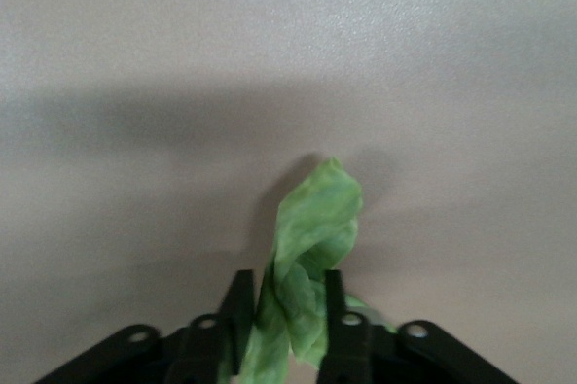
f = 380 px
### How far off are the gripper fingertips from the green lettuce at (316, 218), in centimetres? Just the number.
4.3

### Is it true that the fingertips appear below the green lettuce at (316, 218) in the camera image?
yes

